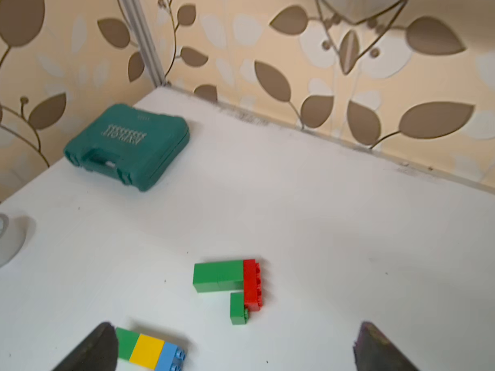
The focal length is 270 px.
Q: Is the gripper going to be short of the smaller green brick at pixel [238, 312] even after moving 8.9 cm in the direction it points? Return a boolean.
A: true
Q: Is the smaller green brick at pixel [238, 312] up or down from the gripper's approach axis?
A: down
